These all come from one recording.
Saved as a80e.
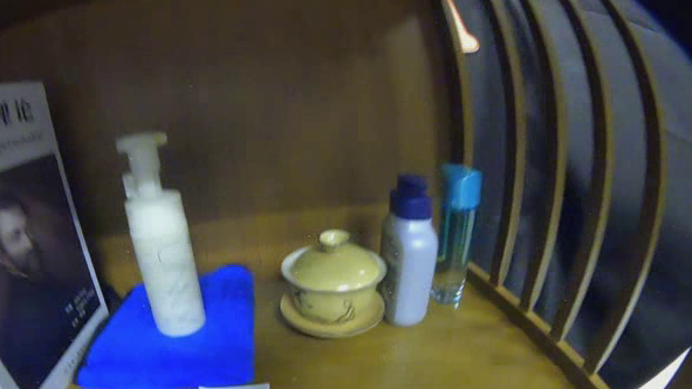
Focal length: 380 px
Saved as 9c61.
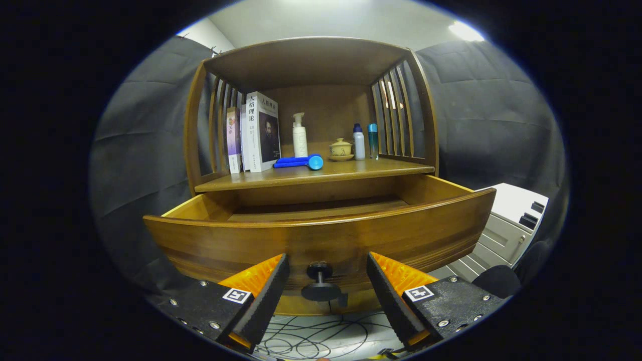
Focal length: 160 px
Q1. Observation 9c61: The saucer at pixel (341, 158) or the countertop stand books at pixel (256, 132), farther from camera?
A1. saucer

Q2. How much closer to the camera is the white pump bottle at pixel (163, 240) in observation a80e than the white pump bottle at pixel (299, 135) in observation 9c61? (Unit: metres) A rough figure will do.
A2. 0.26

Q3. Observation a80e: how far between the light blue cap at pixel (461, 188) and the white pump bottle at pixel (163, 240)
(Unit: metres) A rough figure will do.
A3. 0.24

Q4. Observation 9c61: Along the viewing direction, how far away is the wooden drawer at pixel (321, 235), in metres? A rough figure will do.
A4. 0.14

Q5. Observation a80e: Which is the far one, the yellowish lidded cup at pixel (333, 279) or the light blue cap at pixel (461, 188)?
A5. light blue cap

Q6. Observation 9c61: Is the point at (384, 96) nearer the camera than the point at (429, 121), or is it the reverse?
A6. point at (429, 121)

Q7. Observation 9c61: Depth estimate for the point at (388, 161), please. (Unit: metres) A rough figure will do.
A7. 0.46

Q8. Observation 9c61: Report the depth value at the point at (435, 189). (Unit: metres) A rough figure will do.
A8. 0.29

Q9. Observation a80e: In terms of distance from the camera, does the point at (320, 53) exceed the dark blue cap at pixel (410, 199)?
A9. Yes.

